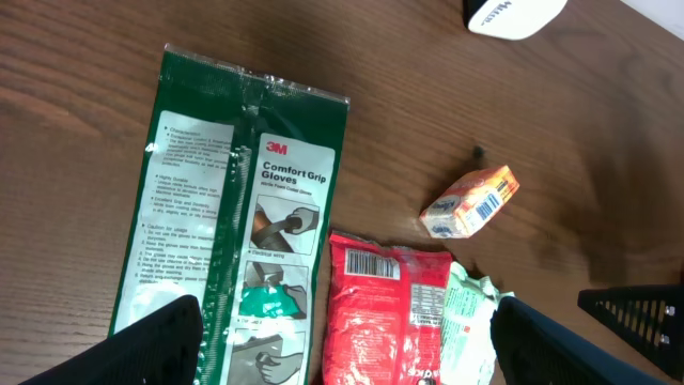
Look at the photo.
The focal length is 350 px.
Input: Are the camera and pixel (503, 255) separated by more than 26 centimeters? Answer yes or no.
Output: Yes
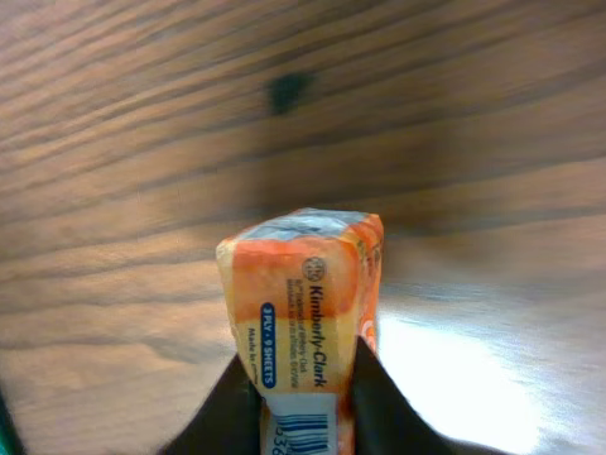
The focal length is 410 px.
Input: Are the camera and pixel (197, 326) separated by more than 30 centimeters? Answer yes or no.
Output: No
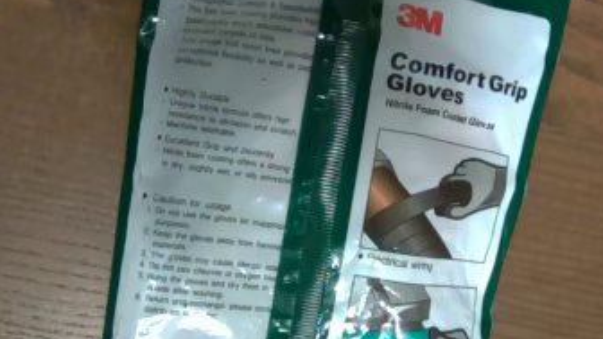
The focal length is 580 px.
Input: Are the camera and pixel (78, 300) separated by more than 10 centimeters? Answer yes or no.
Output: Yes
